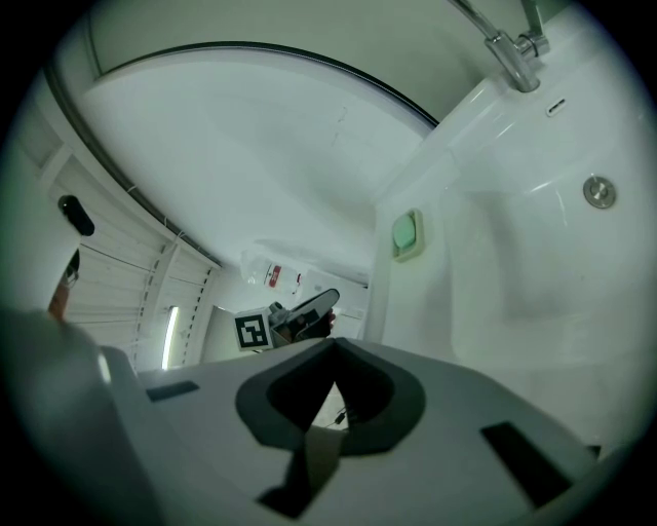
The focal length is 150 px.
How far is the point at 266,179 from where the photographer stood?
556 mm

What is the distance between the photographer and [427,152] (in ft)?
0.971

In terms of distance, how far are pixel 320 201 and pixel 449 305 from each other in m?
0.571

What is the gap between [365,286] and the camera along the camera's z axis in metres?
1.553

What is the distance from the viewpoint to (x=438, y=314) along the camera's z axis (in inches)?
8.48

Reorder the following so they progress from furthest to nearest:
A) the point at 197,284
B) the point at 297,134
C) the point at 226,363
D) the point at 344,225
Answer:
the point at 197,284, the point at 344,225, the point at 297,134, the point at 226,363

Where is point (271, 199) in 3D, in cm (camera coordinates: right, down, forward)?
(-28.8, -29.3, 67.8)

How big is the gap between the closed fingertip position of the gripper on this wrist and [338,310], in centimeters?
142.1

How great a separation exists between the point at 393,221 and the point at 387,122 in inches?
10.12

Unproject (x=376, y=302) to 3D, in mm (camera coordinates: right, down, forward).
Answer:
(104, 97, 355)

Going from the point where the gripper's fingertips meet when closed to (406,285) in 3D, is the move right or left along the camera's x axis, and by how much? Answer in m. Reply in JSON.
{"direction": "right", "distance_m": 0.163}

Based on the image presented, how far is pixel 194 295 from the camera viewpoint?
2722 mm

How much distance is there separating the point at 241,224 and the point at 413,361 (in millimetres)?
1216

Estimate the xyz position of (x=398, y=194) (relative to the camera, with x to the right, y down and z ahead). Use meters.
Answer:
(0.199, -0.201, 0.424)

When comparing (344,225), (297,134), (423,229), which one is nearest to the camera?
(423,229)

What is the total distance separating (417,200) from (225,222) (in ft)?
4.153

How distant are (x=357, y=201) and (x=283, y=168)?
29.8 cm

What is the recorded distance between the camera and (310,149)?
40.0 centimetres

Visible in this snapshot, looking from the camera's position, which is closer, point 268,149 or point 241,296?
point 268,149

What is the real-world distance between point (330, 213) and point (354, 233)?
7.03 inches

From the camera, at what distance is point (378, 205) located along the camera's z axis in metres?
0.491

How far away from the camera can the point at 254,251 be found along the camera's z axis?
1324 millimetres

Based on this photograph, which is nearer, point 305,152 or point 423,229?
point 423,229

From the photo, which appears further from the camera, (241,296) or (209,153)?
(241,296)

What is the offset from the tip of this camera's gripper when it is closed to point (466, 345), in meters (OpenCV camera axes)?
(0.195, 0.065, 0.055)

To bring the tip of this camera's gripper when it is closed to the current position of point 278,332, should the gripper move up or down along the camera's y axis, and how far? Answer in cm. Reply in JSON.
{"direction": "down", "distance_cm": 6.4}

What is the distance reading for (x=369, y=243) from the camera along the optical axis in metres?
0.842
